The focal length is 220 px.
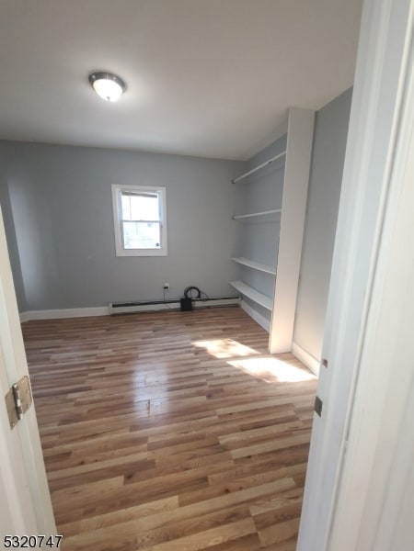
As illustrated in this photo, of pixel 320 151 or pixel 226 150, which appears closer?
pixel 320 151

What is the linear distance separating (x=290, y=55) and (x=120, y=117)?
68.3 inches

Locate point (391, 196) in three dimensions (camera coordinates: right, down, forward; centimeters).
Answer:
(38, -16, 46)

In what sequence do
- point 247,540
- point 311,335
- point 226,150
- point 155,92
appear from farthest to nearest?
point 226,150 > point 311,335 > point 155,92 > point 247,540

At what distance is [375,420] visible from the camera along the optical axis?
57 cm

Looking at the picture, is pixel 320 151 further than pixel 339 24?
Yes

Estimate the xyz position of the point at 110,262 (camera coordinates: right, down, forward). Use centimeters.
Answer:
(-160, -22, 373)

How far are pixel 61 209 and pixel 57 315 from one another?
1.68 meters

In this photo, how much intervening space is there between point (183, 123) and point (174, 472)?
3130 millimetres

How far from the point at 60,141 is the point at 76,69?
6.05ft

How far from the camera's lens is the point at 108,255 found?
3.70 m

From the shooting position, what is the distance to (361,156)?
0.52 metres

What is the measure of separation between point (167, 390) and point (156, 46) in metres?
2.62

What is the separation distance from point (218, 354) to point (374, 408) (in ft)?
7.23

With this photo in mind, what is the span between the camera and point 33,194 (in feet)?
10.7

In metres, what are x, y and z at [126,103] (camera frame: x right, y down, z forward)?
(-0.76, -1.63, 2.11)

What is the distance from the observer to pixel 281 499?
1.23m

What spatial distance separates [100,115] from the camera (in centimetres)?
236

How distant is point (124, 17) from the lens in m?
1.27

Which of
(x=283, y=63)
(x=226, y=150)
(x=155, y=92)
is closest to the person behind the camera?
(x=283, y=63)

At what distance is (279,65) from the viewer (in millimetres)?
1610

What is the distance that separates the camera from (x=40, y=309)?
3.58m

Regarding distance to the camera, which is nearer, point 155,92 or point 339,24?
point 339,24
